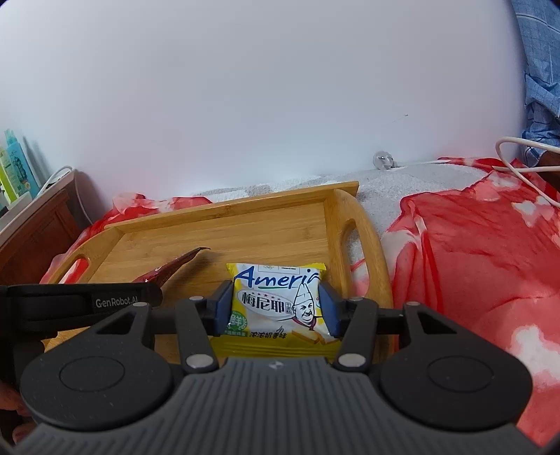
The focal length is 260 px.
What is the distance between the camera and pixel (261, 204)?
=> 31.6 centimeters
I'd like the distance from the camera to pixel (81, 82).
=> 36.5 centimeters
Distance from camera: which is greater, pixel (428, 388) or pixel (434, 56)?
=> pixel (434, 56)
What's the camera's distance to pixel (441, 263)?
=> 18.9 centimeters
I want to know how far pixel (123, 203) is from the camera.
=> 47.5 centimeters
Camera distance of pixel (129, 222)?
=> 34.8 centimeters
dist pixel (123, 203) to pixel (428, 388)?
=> 56.9 centimeters
